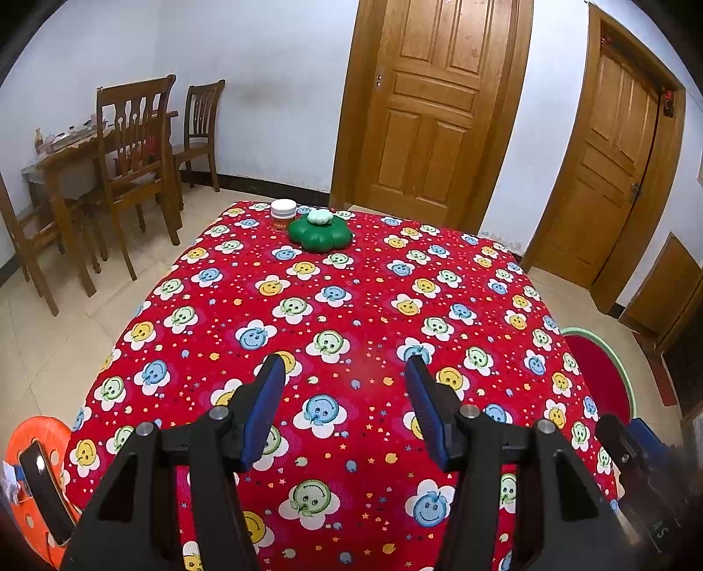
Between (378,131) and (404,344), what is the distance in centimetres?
168.6

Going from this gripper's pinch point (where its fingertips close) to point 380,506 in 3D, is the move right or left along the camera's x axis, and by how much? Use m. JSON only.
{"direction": "right", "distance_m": 0.023}

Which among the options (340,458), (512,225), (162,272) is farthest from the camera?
(512,225)

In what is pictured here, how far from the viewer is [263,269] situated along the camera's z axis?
329mm

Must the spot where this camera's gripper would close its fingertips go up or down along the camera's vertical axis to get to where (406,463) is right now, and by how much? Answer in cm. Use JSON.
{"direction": "down", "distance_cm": 9.6}

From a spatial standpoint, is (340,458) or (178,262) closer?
(340,458)

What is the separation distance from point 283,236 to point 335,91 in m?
1.403

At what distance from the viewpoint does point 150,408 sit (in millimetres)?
168

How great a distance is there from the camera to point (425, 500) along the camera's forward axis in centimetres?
14.7

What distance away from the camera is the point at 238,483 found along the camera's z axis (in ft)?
0.471

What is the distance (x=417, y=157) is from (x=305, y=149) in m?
0.729

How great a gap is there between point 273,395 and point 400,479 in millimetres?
134

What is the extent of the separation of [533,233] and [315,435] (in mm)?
1725

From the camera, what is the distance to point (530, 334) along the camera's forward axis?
0.295 metres

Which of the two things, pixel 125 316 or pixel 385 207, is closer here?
pixel 125 316

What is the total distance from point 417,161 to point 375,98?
1.661 ft

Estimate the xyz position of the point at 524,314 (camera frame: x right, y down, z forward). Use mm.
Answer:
(251, 34, 326)

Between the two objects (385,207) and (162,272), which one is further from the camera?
(385,207)

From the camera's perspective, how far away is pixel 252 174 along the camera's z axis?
179.9 cm

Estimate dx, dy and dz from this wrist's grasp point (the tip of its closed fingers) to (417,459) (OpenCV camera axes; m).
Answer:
(0.052, 0.094, 0.042)

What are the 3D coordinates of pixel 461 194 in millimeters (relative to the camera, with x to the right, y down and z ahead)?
(739, -629, 1585)

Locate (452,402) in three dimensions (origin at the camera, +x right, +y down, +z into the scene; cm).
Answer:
(3.6, 3.8, 8.2)

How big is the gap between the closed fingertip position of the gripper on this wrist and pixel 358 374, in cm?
11.0

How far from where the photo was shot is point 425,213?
1758 mm

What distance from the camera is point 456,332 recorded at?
0.285 metres

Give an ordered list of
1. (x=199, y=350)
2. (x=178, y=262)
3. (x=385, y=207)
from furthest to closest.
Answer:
(x=385, y=207) → (x=178, y=262) → (x=199, y=350)

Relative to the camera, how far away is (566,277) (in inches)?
63.70
